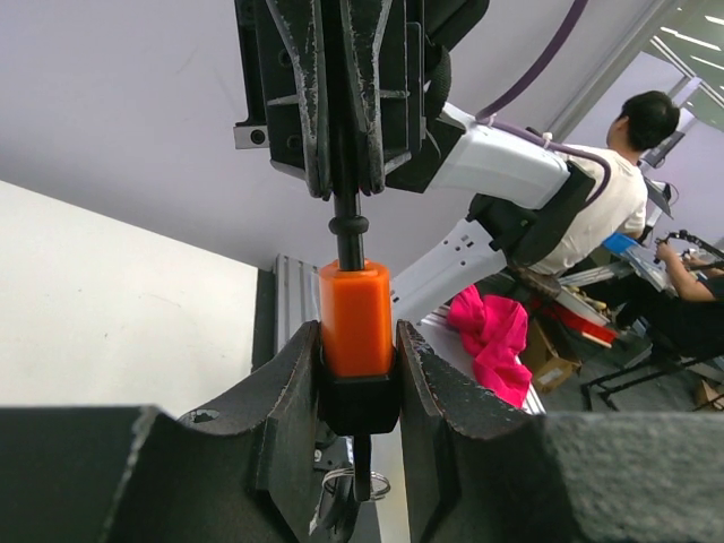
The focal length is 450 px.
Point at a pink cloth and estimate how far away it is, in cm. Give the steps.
Pixel: (491, 322)
Edge pixels: (473, 357), (526, 331)
Apparent size = sqrt((526 - 473)**2 + (357 - 331)**2) = 59 px
Physical size ~ 12.0 cm
Depth = focal length * physical size / apparent size = 450 * 12.0 / 59 = 91.5 cm
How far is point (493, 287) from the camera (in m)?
2.43
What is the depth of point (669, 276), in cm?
250.9
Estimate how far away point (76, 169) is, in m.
0.66
